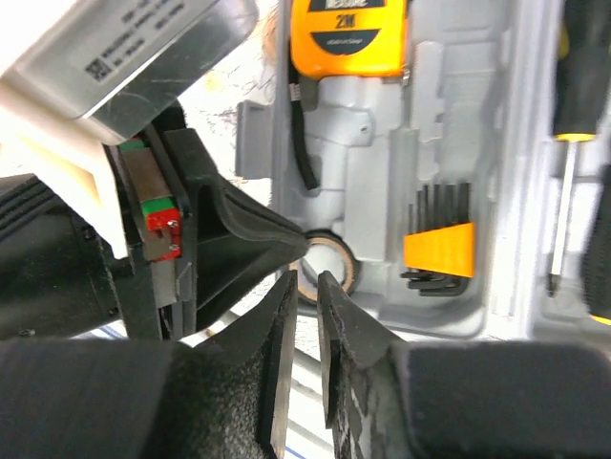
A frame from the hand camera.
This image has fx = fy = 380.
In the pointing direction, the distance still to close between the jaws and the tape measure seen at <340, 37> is 11.7 centimetres.
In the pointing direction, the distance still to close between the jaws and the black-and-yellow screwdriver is 7.6 centimetres.
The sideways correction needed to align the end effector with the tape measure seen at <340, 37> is 1.6 centimetres to the right.
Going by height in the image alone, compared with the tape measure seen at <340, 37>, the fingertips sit lower.
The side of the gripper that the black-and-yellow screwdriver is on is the right.
